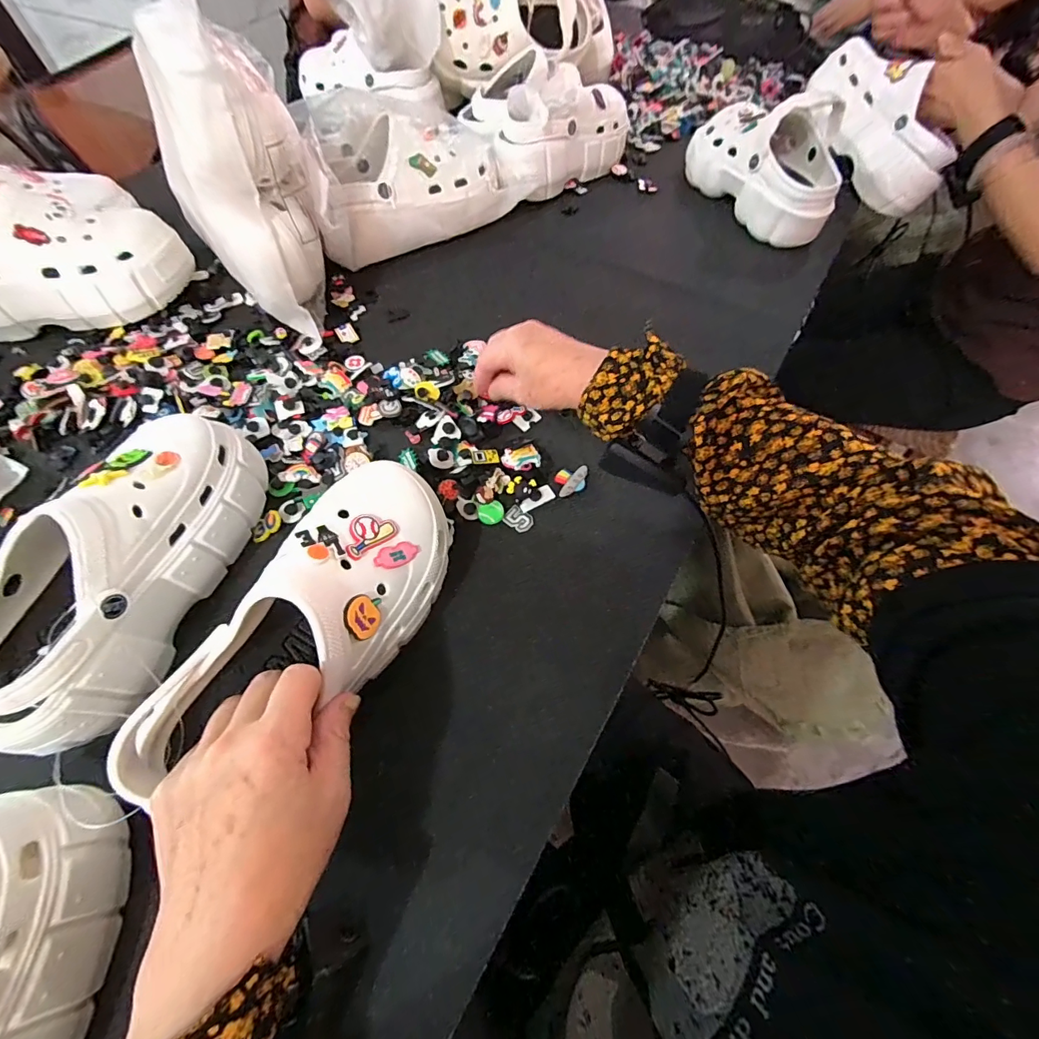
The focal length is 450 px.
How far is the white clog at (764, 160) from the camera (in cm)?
60.8
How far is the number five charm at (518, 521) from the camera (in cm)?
40.4
